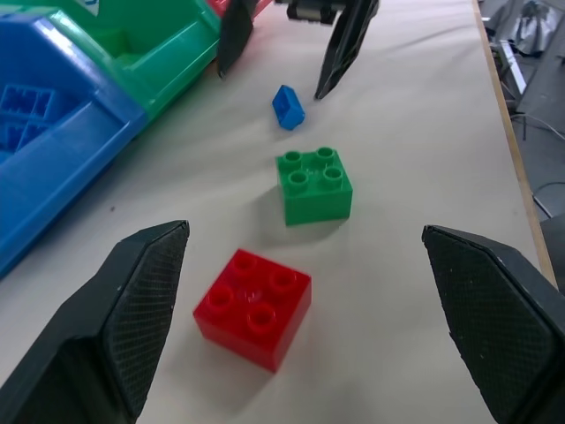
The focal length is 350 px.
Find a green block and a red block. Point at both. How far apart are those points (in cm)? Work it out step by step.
Green block: at (314, 185), depth: about 16.8 cm
Red block: at (252, 311), depth: about 11.7 cm
Gap across the image: about 5.3 cm
Depth gap = 16.8 - 11.7 = 5.1 cm
Total distance = sqrt(gap across the image^2 + depth gap^2) = sqrt(5.3^2 + 5.1^2) = 7.4 cm
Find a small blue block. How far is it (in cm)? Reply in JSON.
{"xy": [287, 106], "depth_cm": 22.9}
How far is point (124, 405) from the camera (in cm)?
6.4
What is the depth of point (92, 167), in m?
0.171
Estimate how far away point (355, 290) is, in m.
0.145
